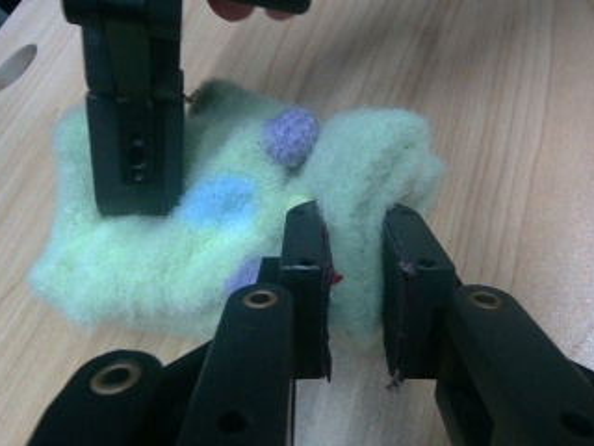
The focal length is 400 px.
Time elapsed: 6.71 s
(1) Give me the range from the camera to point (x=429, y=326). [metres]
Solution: about 0.07 meters
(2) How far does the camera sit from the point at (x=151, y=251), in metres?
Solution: about 0.12 meters
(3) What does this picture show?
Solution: Black gripper jaws are closing around part of a fuzzy, pale green item with purple and blue spots on a wood-grain surface.
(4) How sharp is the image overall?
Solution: Somewhat soft and grainy
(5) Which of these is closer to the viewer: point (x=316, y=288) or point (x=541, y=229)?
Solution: point (x=316, y=288)
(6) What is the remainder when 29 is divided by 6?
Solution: Five
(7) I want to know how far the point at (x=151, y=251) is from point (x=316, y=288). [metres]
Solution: about 0.06 meters
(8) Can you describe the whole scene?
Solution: A soft, pale green fuzzy item with purple and blue spots lies on a light wood-grain surface. Two black jaws in the foreground are on either side of part of it, and another black gripper part reaches in from the upper left. Fingertips can be seen at the top edge.
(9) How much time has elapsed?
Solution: The elapsed time is 6.71 s.
